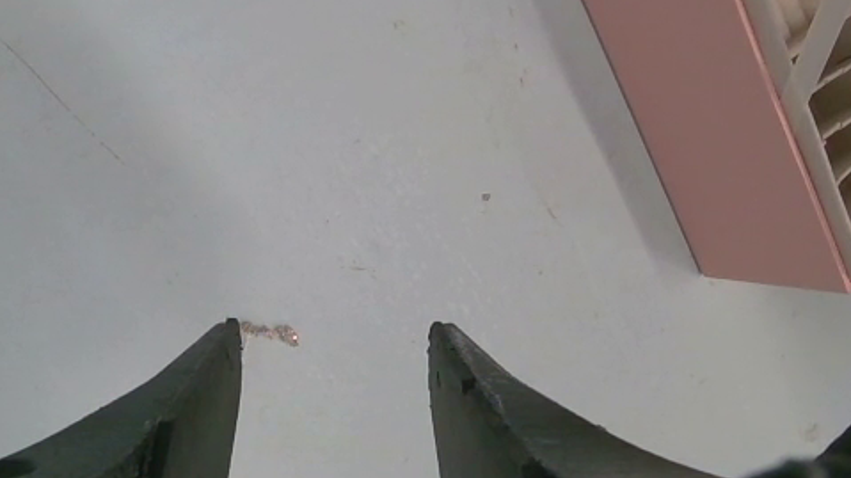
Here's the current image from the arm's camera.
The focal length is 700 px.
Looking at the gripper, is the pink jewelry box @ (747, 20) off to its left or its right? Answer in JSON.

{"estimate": "right"}

